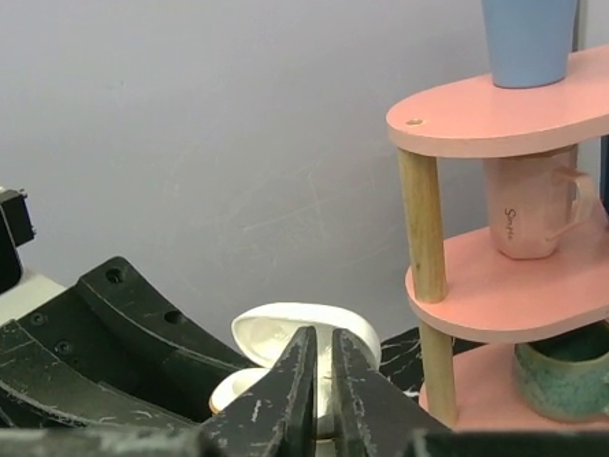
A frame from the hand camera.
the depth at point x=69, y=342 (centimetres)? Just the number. 21.3
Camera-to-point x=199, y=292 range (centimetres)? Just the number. 67.9
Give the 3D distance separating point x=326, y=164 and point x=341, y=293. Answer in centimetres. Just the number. 18.5
